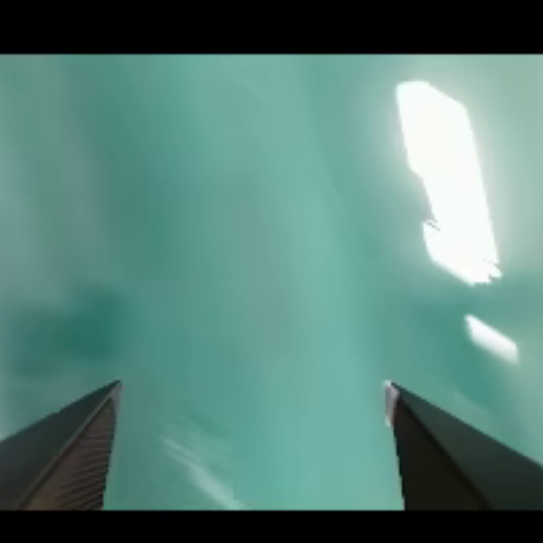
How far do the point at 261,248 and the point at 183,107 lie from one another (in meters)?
0.08

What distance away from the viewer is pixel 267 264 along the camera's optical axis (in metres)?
0.33

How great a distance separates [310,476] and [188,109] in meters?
0.20

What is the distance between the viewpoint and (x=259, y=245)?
0.33 metres

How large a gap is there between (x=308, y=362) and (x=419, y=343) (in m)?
0.07

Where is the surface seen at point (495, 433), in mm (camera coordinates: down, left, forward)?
(95, -132, 384)

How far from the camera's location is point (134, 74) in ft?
0.97

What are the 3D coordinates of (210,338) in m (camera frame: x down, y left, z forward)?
(0.032, 0.030, 0.315)

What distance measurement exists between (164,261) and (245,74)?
9.9 cm

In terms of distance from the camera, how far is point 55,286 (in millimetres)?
287

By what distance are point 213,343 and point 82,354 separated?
6.2 centimetres

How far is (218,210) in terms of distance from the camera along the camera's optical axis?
0.32m

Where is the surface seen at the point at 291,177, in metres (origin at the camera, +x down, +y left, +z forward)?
(-0.047, -0.010, 0.331)

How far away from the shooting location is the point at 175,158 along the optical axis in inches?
12.05

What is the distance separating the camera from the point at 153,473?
30.6cm

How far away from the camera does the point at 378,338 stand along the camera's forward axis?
0.35 meters

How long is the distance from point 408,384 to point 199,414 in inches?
4.70

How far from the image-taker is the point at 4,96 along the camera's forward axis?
0.27m
